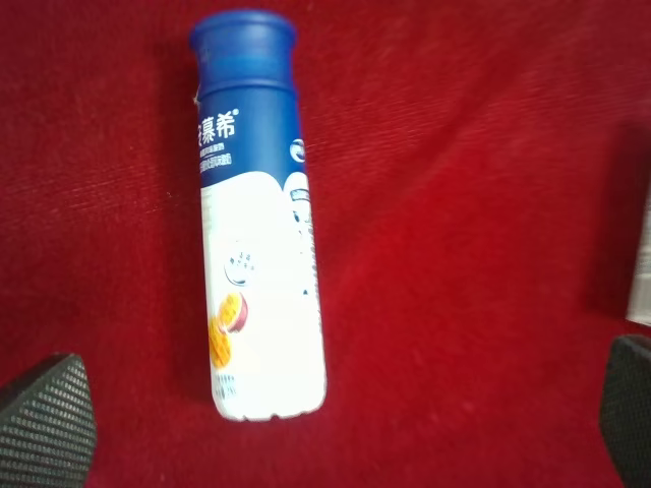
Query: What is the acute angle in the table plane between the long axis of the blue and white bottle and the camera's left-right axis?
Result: 85 degrees
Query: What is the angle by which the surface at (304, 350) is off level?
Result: 38 degrees
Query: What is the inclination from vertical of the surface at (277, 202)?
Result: 72 degrees
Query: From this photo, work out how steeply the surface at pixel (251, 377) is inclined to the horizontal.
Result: 12 degrees
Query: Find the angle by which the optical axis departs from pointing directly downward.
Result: 9 degrees
